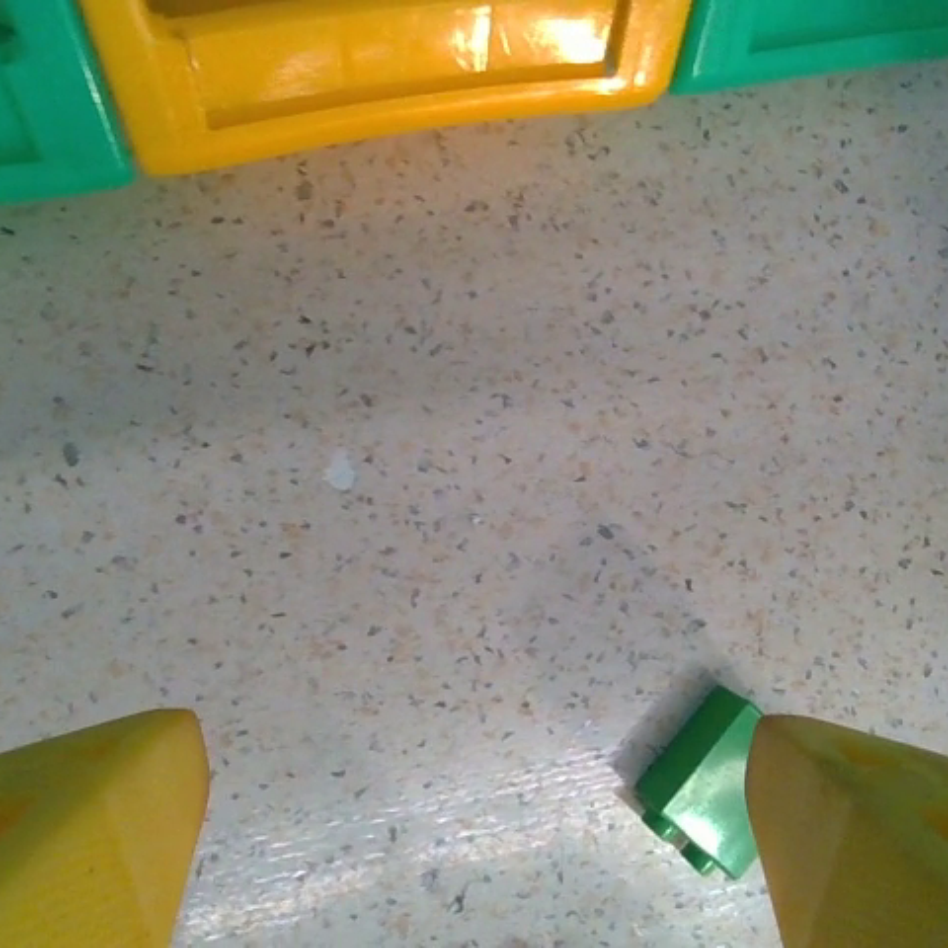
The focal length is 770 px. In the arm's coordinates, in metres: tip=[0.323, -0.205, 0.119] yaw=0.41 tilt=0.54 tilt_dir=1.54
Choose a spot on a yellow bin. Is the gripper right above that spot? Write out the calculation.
Yellow bin: pixel (220, 79)
Where the gripper would land: (373, 610)
Gap right in the picture ≈ -0.035 m
Gap up in the picture ≈ 0.110 m
Picture right, in the arm's axes = (cos(yaw), sin(yaw)) = (cos(0.41), sin(0.41)) = (0.917, 0.399)
Picture up, in the arm's axes = (-sin(yaw), cos(yaw)) = (-0.399, 0.917)
Move = gap right · picture right + gap up · picture up = -0.035 · (0.917, 0.399) + 0.110 · (-0.399, 0.917) = (-0.076, 0.087) m
New position = tip + move = (0.323, -0.205) + (-0.076, 0.087) = (0.247, -0.118) m
Length of the move = √((-0.076)² + 0.087²) = 0.116 m
Lined up (within 0.02 m)? 0.116 ≥ 0.02, so no
